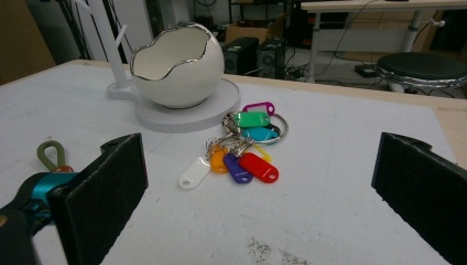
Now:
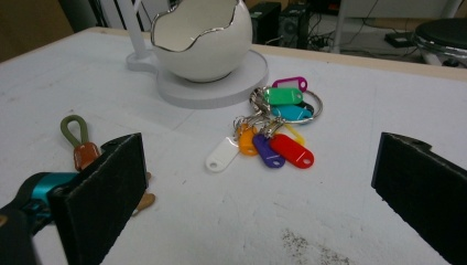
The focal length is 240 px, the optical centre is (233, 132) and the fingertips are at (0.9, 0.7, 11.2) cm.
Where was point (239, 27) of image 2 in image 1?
[211, 58]
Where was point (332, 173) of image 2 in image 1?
[294, 186]
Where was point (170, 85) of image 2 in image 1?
[148, 112]
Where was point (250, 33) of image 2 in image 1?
[222, 64]
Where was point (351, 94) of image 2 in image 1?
[314, 116]
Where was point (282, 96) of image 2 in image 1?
[251, 119]
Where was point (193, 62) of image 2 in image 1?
[169, 90]
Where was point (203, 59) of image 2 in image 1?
[178, 87]
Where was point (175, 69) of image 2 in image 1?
[153, 96]
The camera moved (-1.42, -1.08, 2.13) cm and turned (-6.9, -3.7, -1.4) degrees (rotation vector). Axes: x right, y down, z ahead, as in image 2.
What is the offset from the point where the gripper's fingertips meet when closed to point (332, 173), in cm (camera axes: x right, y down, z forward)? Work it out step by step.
Same point in image 1: (294, 186)
Lens distortion: small
With the camera's turn undone = (294, 186) rotated by (6.9, 3.7, 1.4) degrees = (308, 159)
Disparity in x = 308 - 332 = -24 px
Pixels from centre = 308 - 233 = 75 px
Depth = (focal length * move right - pixels from centre * move ahead) / disparity = (240 * (-1.42) - 75 * 2.13) / (-24) = (-340.8 - 159.75) / (-24) = -500.55 / (-24) = 20.9 cm
Right of the camera = (x - centre x) * depth / focal length = (332 - 233) * 20.9 / 240 = 8.6 cm
Down from the camera = (y - centre y) * depth / focal length = (173 - 132) * 20.9 / 240 = 3.6 cm
Offset = (right, down, depth) - fingertips = (8.6, 3.6, 20.9) - (0.9, 0.7, 11.2) = (7.7, 2.9, 9.7) cm
Would the fingertips close on that exact spot? no
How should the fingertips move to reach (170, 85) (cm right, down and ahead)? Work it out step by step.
Same point in image 1: (148, 112)
Lens distortion: small
With the camera's turn undone = (148, 112) rotated by (6.9, 3.7, 1.4) degrees = (165, 81)
Disparity in x = 165 - 170 = -5 px, too small to triangulate
Depth: about 33.2 cm
Right of the camera = (x - centre x) * depth / focal length = (170 - 233) * 33.2 / 240 = -8.7 cm
Down from the camera = (y - centre y) * depth / focal length = (85 - 132) * 33.2 / 240 = -6.5 cm
Offset = (right, down, depth) - fingertips = (-8.7, -6.5, 33.2) - (0.9, 0.7, 11.2) = (-9.6, -7.2, 22.0) cm
Would the fingertips close on that exact spot? no
